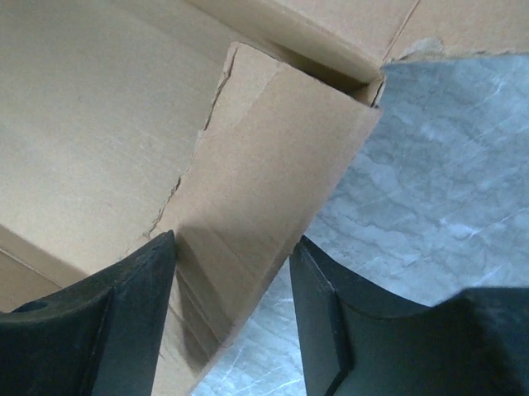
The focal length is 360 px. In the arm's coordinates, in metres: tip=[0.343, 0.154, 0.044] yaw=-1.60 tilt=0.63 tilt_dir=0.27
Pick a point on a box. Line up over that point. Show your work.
Box: pixel (59, 95)
Going straight down, the gripper lands at: (233, 241)
Error right in the picture ≈ -0.100 m
Error up in the picture ≈ 0.059 m
Picture right, in the arm's axes = (cos(yaw), sin(yaw)) = (cos(-1.60), sin(-1.60)) = (-0.029, -1.000)
Picture up, in the arm's axes = (-sin(yaw), cos(yaw)) = (1.000, -0.029)
Move = error right * picture right + error up * picture up = -0.100 * (-0.029, -1.000) + 0.059 * (1.000, -0.029) = (0.062, 0.098) m
Target = tip + move = (0.343, 0.154) + (0.062, 0.098) = (0.405, 0.252) m
Distance to move = sqrt(0.062^2 + 0.098^2) = 0.116 m
Lined up to begin with (within 0.02 m)? 0.116 >= 0.02, so no
